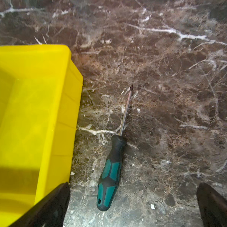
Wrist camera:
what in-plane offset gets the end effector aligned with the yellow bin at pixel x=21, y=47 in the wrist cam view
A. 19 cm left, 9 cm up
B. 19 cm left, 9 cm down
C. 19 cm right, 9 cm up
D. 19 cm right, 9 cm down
A
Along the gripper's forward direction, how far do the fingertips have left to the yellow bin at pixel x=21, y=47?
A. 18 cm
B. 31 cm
A
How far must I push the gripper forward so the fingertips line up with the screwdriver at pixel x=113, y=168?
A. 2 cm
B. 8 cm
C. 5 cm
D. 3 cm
B
